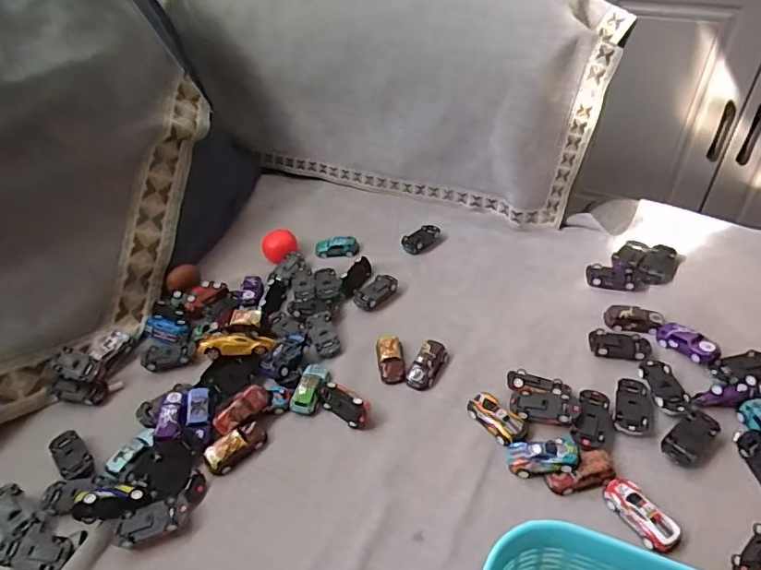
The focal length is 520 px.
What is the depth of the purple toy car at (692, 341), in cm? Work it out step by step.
Edge pixels: (657, 328), (718, 358)
Physical size ≈ 7.6 cm
Apparent size = √((718 − 657)² + (358 − 328)²) = 68 px
Depth = focal length × physical size / apparent size = 520 × 7.6 / 68 = 58.1 cm
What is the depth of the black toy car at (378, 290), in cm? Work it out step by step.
Edge pixels: (357, 306), (395, 277)
Physical size ≈ 6.3 cm
Apparent size = √((395 − 357)² + (306 − 277)²) = 48 px
Depth = focal length × physical size / apparent size = 520 × 6.3 / 48 = 68.2 cm
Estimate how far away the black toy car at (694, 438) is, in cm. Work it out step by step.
Edge pixels: (710, 416), (671, 460)
Physical size ≈ 5.7 cm
Apparent size = √((710 − 671)² + (460 − 416)²) = 59 px
Depth = focal length × physical size / apparent size = 520 × 5.7 / 59 = 50.2 cm
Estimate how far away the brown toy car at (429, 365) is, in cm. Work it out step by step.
Edge pixels: (441, 342), (413, 389)
Physical size ≈ 6.1 cm
Apparent size = √((441 − 413)² + (389 − 342)²) = 55 px
Depth = focal length × physical size / apparent size = 520 × 6.1 / 55 = 57.7 cm
